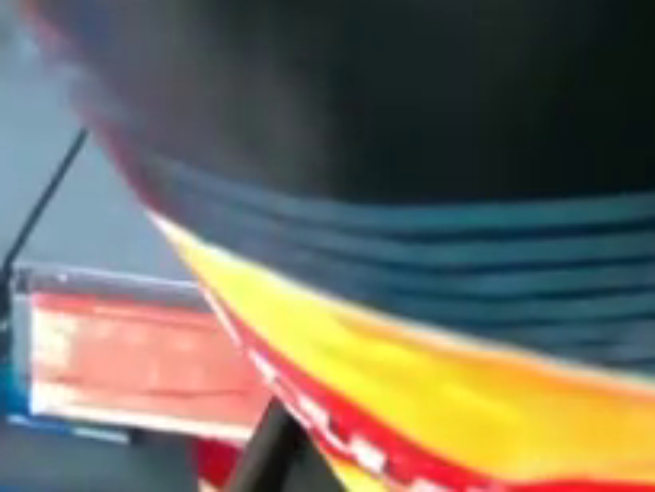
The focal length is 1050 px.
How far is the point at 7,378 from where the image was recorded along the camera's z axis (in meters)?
0.356

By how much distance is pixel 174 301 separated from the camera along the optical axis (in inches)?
13.28

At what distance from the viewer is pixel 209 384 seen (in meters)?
0.339

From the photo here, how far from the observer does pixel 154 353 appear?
0.339 metres

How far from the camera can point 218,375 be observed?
0.337 m

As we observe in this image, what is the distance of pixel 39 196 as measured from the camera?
0.372 m

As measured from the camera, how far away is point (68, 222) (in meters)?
0.362

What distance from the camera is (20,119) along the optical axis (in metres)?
0.403
